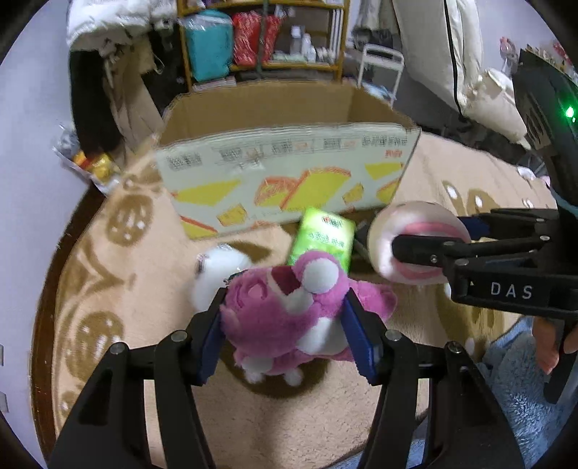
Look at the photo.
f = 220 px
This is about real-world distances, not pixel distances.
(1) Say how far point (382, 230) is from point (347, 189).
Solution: 8.4 centimeters
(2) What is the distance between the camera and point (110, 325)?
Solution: 17.4 centimeters
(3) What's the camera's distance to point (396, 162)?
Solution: 20.4 centimeters
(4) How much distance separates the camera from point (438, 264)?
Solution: 10.5 centimeters
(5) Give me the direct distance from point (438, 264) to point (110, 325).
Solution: 30.2 centimeters
